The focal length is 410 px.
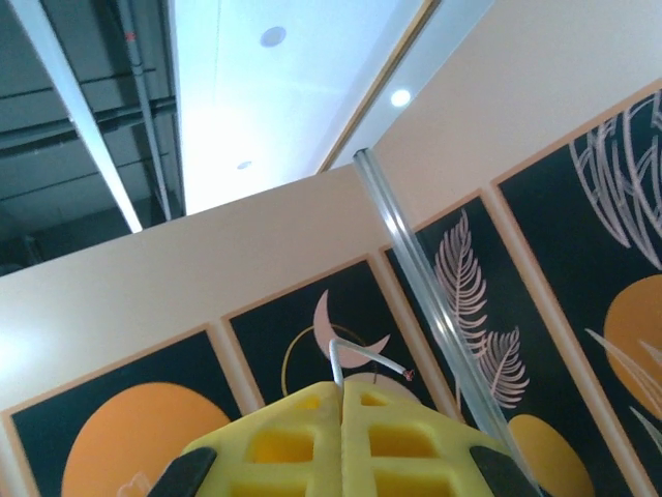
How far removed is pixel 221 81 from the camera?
7.345 ft

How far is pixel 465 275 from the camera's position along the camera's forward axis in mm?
774

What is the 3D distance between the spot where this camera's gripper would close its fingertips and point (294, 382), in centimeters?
69.8

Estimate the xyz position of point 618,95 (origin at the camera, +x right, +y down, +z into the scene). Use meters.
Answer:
(0.315, -0.172, 0.443)

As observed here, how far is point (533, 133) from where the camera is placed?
0.55 metres

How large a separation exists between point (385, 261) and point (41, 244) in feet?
15.66

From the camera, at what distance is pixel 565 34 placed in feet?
1.53

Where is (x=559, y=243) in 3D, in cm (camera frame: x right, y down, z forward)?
(32.3, -1.3, 57.4)

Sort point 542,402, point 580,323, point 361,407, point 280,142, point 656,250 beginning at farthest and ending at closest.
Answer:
point 280,142 → point 542,402 → point 580,323 → point 656,250 → point 361,407

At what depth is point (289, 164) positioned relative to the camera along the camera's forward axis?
12.508ft

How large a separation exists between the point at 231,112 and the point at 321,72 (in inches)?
24.96

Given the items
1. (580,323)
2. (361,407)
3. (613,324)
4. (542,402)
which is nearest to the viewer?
(361,407)

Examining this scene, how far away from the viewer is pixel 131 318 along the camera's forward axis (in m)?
0.69

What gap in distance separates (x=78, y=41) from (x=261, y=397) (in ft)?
9.47

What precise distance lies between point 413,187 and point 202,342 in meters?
0.49

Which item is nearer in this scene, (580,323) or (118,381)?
(580,323)

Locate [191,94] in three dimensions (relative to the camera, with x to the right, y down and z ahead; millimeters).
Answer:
(-765, -870, 2239)

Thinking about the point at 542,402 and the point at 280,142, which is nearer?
the point at 542,402

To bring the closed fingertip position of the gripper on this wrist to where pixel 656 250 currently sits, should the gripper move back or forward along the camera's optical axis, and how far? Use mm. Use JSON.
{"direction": "forward", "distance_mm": 373}

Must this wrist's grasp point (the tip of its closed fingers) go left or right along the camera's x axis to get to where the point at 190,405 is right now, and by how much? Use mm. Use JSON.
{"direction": "left", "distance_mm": 240}

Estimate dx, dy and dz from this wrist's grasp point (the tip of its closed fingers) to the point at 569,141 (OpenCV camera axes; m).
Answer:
(0.298, -0.174, 0.415)

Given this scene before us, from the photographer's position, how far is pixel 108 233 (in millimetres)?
4652

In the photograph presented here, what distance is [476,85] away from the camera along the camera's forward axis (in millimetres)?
599

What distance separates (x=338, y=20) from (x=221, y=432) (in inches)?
98.80

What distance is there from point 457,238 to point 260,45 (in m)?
1.82

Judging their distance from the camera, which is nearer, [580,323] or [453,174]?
[580,323]

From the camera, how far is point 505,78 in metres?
0.55
